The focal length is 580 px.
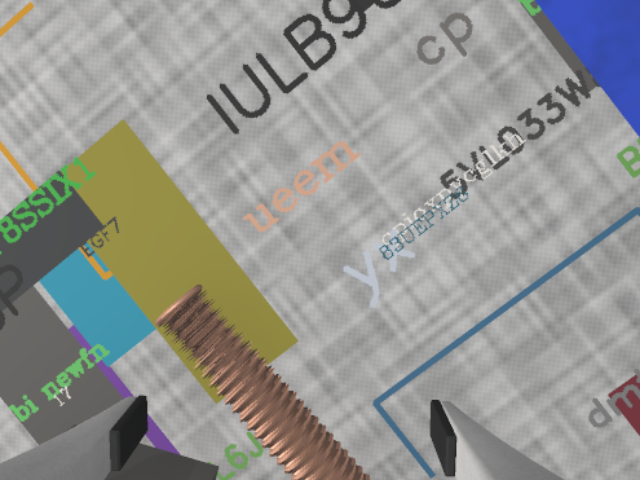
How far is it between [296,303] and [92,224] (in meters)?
0.062

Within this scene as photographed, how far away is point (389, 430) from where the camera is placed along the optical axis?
0.163 m

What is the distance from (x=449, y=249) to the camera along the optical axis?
158 millimetres

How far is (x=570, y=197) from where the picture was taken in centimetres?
15.5

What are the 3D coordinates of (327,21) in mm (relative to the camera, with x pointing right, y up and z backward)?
(2, 58, -156)

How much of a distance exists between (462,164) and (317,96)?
0.142ft

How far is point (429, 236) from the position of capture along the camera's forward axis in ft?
0.518

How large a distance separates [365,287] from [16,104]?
11.0 centimetres

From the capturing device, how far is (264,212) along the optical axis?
6.32 inches

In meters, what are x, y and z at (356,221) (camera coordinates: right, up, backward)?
(0.010, 0.005, -0.159)

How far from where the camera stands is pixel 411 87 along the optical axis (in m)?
0.155

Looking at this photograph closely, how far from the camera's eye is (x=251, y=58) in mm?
158

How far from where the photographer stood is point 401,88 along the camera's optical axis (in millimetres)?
155

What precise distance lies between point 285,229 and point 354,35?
0.055 meters
